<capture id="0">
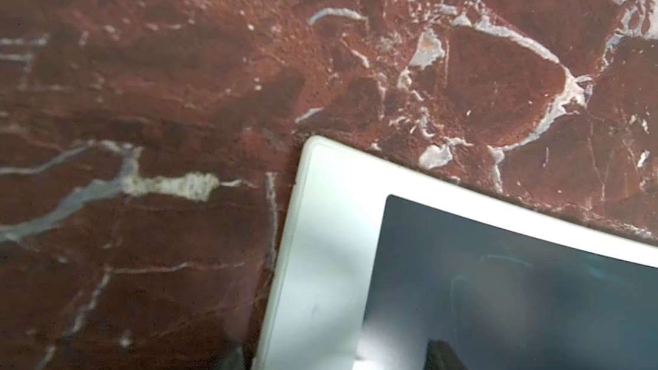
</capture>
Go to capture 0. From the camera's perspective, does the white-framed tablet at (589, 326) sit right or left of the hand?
right
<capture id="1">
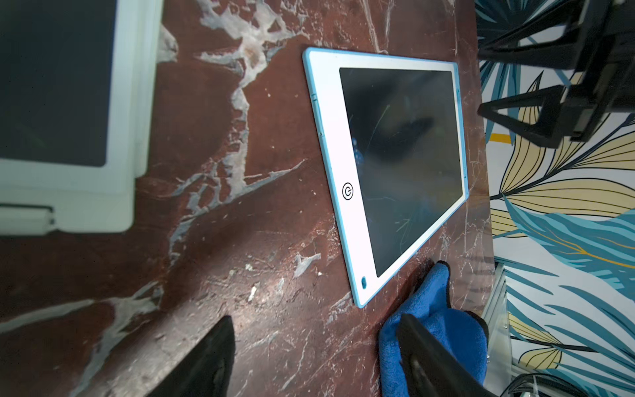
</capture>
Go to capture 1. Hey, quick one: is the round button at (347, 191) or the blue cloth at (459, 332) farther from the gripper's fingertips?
the blue cloth
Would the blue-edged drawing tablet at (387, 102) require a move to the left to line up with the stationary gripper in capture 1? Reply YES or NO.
YES
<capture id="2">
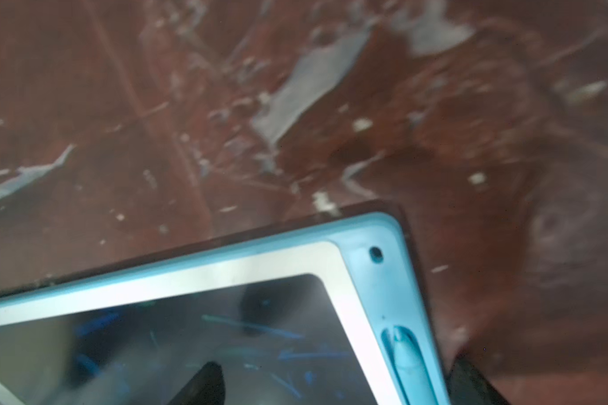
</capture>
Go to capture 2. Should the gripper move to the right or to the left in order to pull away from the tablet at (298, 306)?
right
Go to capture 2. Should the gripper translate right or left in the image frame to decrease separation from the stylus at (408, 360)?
right
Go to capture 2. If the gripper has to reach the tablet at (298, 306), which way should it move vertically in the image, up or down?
up
